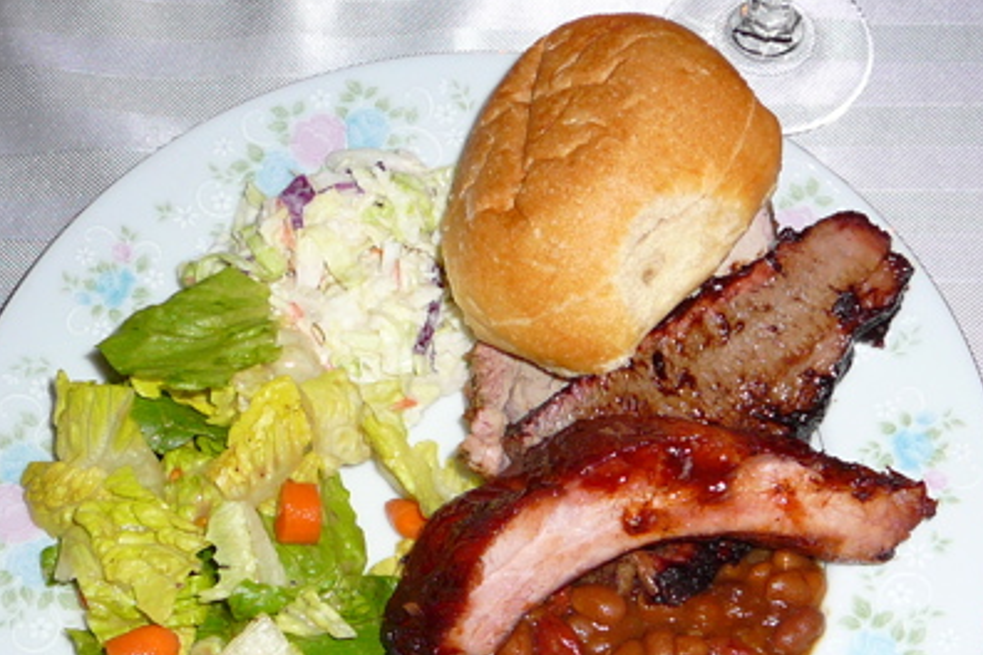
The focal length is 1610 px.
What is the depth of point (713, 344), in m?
0.417
